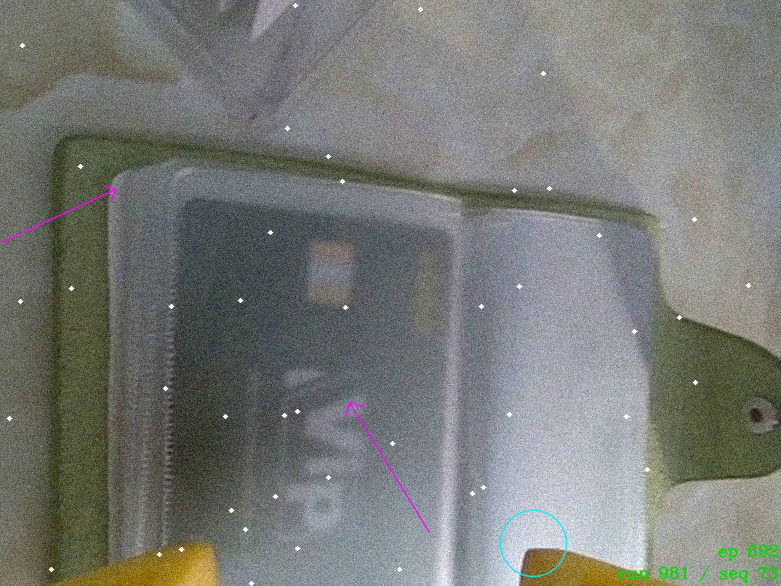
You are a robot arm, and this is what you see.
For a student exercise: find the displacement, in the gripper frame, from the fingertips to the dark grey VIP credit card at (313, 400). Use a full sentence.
From the current fingertip position, the dark grey VIP credit card at (313, 400) is reached by moving 1.0 centimeters left, 0.4 centimeters up and 3.8 centimeters forward.

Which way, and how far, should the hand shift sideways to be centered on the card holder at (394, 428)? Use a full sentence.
Relative to the jaws, the side-to-side position of the card holder at (394, 428) is 0.5 centimeters right.

